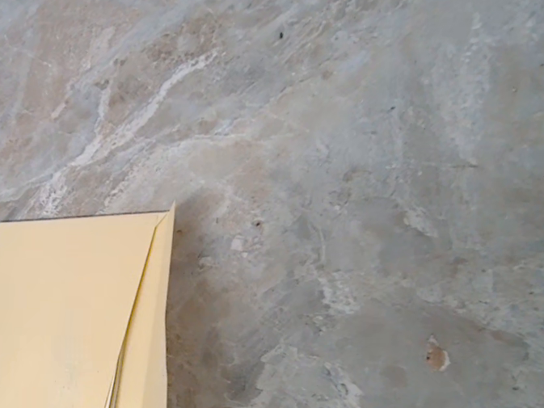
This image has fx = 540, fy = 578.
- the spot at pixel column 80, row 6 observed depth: 13.9 inches
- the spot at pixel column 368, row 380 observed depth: 8.6 inches
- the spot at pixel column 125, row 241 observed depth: 10.6 inches
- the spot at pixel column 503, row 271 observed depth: 8.9 inches
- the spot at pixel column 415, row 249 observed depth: 9.4 inches
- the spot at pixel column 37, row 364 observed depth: 9.8 inches
